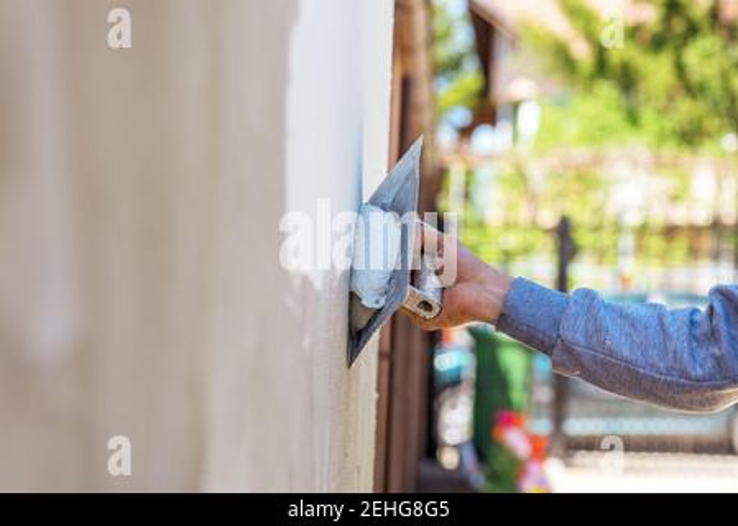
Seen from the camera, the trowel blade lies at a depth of 1.66 metres.
